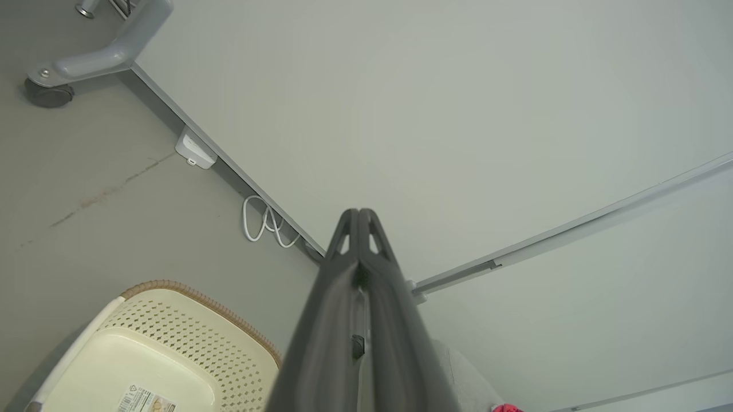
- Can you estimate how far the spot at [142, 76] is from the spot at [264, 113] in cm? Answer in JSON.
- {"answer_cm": 27.7}
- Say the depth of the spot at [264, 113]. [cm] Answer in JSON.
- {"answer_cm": 63.1}
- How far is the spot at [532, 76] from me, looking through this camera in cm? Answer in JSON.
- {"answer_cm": 56.5}
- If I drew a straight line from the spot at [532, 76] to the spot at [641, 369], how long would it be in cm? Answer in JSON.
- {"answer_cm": 141.0}
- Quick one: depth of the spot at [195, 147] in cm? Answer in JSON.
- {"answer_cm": 68.1}
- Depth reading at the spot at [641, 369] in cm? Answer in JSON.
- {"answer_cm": 111.8}
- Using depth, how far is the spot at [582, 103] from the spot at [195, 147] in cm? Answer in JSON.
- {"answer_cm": 89.7}
